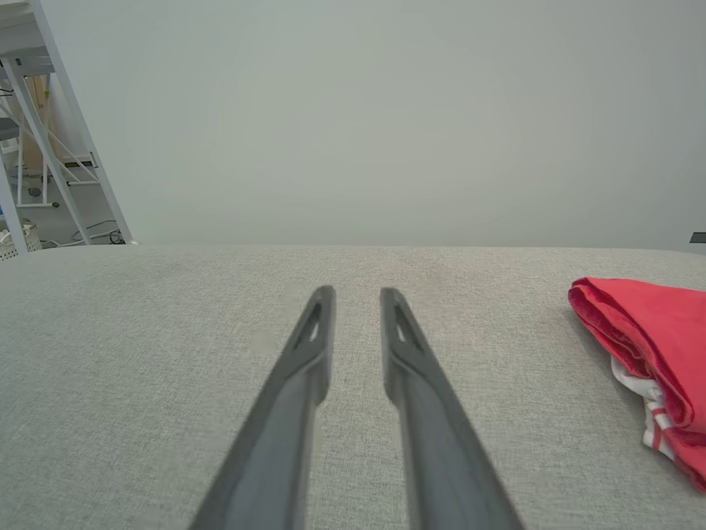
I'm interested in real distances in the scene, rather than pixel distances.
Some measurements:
1. What's the straight distance from point [476, 224] over to point [674, 461]?
19.9 in.
2. Could you estimate how far point [629, 154] is from the camera?
22.0 in.
3. Distance of point [636, 288] from the lens?
11.5 in.
4. Tell me the distance between the camera and point [674, 461].
7.8 in.
5. Quick check: how far is point [176, 399] from point [636, 288]?
14.5 in.
6. Need depth of point [176, 399] from the camera.
10.3 in.
7. From this vantage point, how far off is point [674, 501]?
7.3 in.
8. Depth estimate for point [689, 71], please.
19.3 in.
